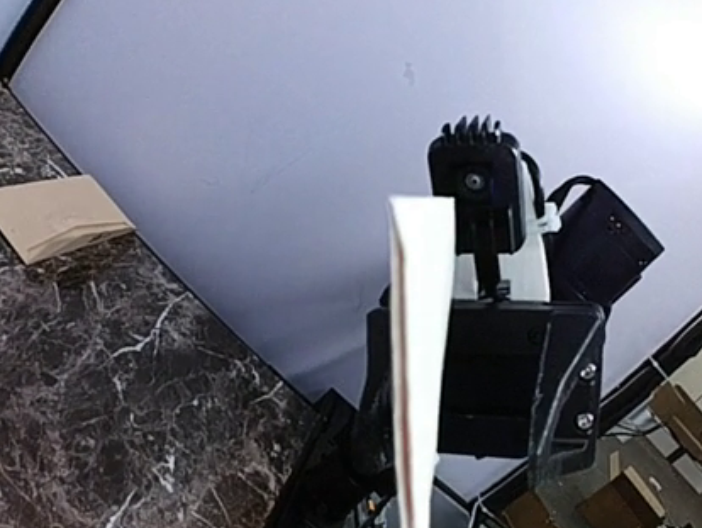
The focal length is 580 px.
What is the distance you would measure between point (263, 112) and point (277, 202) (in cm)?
12.1

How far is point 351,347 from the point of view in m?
0.802

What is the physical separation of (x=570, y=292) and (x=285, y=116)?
533 millimetres

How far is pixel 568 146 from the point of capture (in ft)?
2.231

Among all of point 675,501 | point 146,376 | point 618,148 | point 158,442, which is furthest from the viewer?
point 675,501

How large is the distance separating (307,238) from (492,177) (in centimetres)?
56.4

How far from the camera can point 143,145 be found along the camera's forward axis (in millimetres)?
795

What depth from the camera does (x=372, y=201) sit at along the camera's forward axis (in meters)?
0.748

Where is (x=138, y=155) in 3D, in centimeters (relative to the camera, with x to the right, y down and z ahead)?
(-31.0, -15.6, 79.9)

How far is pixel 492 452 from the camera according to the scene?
24.2 centimetres

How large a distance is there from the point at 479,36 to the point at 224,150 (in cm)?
36.6

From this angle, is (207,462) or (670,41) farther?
(670,41)

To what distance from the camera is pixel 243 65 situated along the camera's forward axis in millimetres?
739

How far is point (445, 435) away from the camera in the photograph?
247mm

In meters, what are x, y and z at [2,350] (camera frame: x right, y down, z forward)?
(-0.308, 0.074, 0.448)

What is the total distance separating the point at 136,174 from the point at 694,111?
2.527 ft

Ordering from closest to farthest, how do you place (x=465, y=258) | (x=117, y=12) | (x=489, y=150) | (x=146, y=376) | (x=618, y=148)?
(x=489, y=150) < (x=465, y=258) < (x=146, y=376) < (x=618, y=148) < (x=117, y=12)

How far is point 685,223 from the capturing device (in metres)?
0.668

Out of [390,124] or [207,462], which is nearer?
[207,462]

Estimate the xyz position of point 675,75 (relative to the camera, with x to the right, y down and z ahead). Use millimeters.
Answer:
(405, -240, 628)

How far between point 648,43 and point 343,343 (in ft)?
1.872

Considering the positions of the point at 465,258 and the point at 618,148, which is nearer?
the point at 465,258

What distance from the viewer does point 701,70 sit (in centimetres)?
61.8
